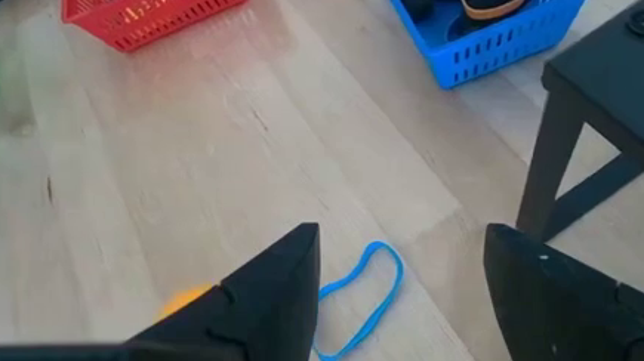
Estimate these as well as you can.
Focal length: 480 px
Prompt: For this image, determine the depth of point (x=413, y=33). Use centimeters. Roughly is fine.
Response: 28 cm

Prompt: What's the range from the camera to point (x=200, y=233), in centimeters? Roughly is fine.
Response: 33 cm

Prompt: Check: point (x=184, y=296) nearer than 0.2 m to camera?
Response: no

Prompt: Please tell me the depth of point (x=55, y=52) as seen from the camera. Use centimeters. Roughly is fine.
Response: 47 cm

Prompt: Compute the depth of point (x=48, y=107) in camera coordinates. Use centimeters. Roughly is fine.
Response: 43 cm

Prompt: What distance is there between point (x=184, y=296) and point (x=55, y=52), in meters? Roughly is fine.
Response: 0.30 m

